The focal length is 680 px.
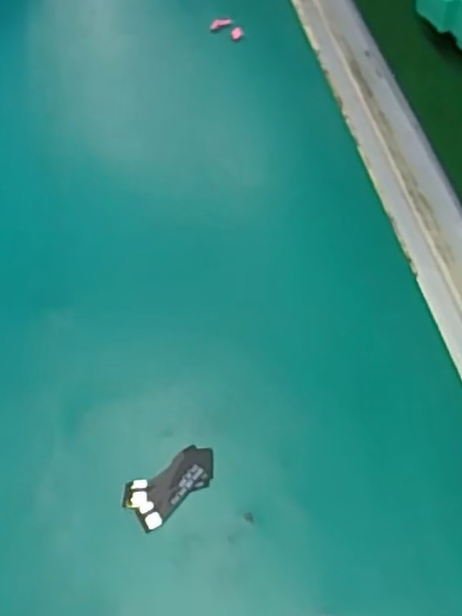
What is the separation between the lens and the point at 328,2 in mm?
518

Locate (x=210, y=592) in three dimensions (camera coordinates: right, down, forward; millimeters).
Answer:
(-8, 103, 244)

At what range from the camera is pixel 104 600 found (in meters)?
0.244

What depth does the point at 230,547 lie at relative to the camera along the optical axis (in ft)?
0.830

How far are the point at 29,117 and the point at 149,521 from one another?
0.361 meters

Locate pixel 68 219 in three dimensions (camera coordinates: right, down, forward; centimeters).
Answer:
(-12.9, -6.9, 53.9)

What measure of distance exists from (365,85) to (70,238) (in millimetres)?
253

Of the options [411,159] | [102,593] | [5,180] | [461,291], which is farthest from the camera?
[5,180]

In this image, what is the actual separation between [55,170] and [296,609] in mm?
388

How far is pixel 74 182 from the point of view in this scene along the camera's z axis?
533 millimetres

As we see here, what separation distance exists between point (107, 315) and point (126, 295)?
2.2 centimetres

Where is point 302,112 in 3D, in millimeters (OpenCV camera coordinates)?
(48, -130, 458)

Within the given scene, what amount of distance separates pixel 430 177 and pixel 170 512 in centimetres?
23.3

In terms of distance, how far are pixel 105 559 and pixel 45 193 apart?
0.347 metres

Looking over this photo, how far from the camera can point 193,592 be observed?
243 mm

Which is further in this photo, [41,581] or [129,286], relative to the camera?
[129,286]

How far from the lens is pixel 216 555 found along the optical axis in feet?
0.824

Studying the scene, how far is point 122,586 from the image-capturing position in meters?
0.246

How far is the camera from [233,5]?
1.706 ft

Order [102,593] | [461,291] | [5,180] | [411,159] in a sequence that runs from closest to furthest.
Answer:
1. [102,593]
2. [461,291]
3. [411,159]
4. [5,180]

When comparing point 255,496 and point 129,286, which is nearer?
point 255,496

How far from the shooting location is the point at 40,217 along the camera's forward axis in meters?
0.536
